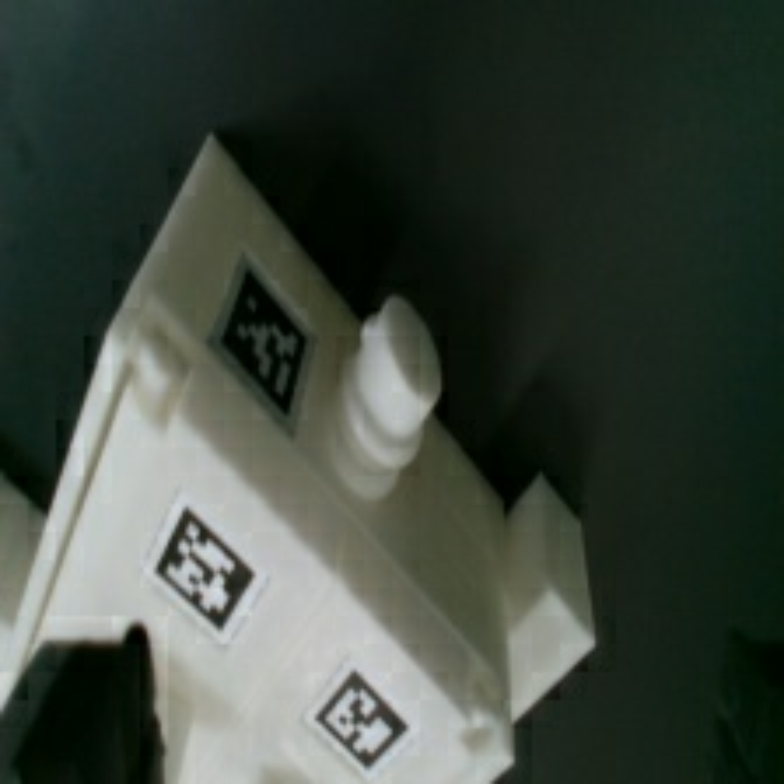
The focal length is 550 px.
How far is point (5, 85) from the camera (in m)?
0.17
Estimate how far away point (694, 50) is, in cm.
14.1
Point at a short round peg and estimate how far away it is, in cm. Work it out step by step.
Position in the image: (390, 379)
Opposite edges: (342, 381), (429, 416)
Size in pixels = √((429 - 342)² + (416 - 381)²) = 94 px
Physical size ≈ 2.4 cm
Depth = focal length × physical size / size in pixels = 550 × 2.4 / 94 = 14.0 cm
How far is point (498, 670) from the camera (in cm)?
16.6
